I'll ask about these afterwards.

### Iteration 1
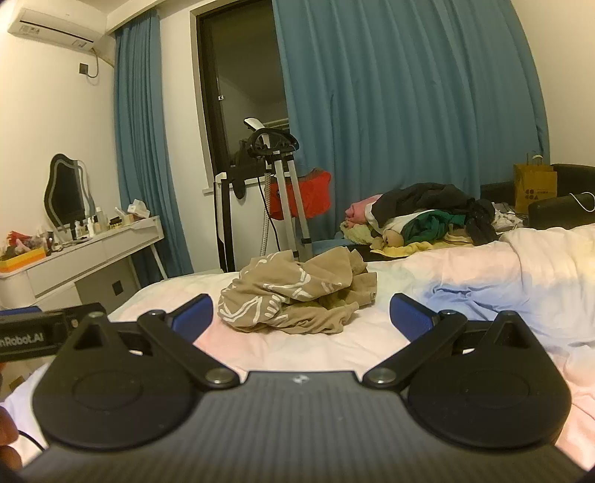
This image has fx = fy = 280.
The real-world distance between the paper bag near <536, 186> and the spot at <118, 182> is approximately 274 cm.
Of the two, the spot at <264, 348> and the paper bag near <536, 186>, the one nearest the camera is the spot at <264, 348>.
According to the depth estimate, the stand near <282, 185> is 109 cm from the camera.
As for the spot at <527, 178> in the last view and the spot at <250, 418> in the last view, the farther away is the spot at <527, 178> in the last view.

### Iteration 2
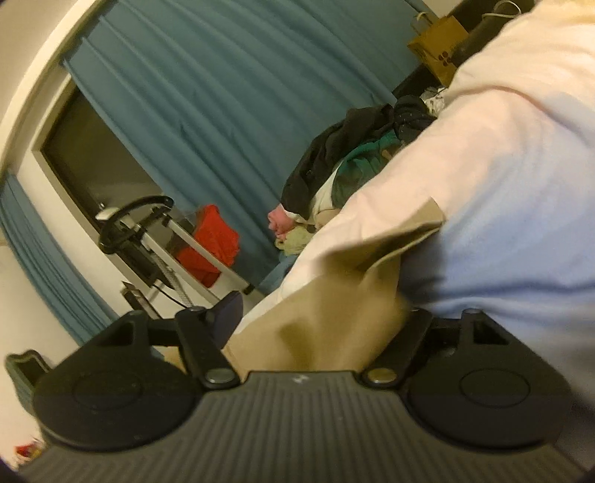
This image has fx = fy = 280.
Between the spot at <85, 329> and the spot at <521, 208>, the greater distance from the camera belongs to the spot at <85, 329>.
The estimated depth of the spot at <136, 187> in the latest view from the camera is 143 cm.
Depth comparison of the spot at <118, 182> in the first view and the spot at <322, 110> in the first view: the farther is the spot at <118, 182> in the first view.
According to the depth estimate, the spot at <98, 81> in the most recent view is 107 cm from the camera.
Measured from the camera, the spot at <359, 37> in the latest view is 112 cm away.
